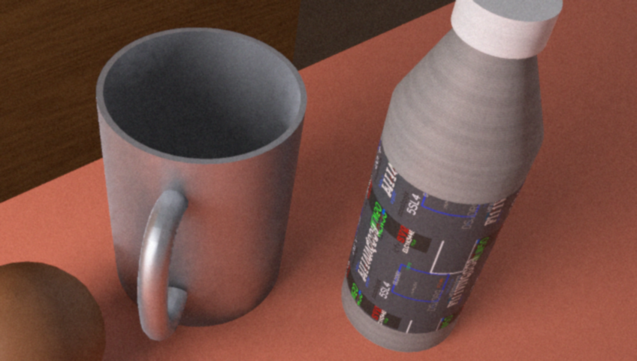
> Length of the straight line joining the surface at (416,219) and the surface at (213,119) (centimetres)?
10.9 cm
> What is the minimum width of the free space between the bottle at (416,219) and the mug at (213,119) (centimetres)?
2.8 cm
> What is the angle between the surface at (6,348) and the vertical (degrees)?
53 deg
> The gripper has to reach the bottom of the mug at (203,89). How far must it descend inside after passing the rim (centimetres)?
9.2 cm
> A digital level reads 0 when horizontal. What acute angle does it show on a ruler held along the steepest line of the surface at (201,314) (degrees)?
89 deg
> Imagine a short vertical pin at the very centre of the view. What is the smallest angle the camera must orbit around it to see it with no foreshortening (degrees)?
46 deg
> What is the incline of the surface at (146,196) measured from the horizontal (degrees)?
90 deg
